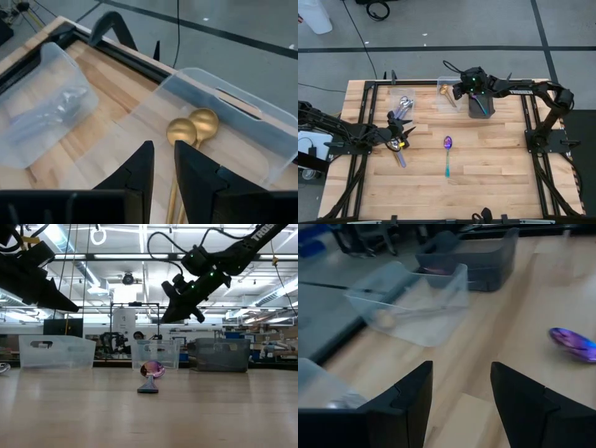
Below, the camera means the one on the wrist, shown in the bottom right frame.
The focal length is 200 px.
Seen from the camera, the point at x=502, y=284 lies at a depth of 41.0 cm.
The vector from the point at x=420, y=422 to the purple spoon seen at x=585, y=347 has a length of 24.0 cm.
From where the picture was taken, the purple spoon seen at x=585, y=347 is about 23.9 cm away.
